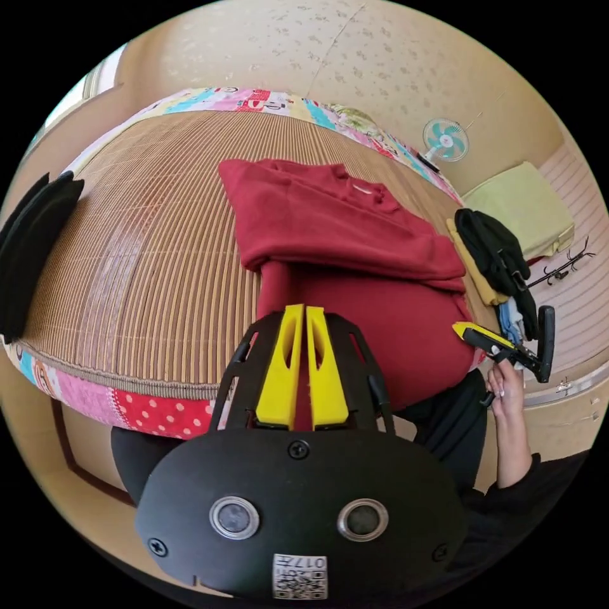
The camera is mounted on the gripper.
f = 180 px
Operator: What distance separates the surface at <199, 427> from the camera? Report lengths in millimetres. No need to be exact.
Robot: That's 147 mm.
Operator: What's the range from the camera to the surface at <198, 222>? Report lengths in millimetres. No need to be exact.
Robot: It's 208 mm away.
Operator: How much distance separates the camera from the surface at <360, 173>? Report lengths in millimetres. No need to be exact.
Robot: I'd say 427 mm.
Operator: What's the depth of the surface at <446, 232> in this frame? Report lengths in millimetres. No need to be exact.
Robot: Close to 516 mm.
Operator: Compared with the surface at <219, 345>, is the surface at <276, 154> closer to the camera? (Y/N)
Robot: N.
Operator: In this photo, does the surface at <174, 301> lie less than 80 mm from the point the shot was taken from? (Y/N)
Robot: N.
